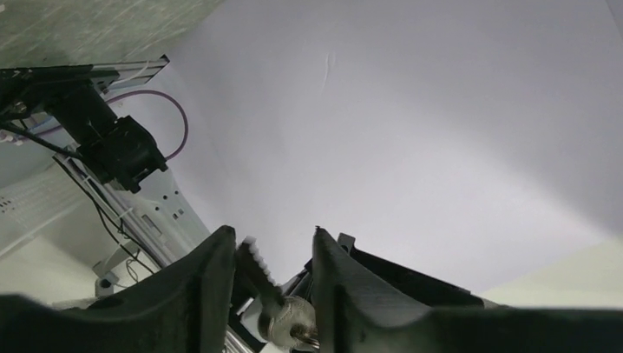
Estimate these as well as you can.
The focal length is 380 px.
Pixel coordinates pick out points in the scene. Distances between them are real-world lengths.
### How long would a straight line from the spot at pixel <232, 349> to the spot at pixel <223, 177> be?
45.0 centimetres

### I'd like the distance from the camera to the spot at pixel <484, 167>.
80.6 centimetres

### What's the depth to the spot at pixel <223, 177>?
81.0 centimetres

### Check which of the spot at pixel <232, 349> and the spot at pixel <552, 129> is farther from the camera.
the spot at pixel <232, 349>

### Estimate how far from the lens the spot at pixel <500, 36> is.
72.7 centimetres

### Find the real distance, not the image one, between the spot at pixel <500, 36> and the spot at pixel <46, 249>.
110.9 centimetres

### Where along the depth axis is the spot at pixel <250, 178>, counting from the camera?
80.9 centimetres

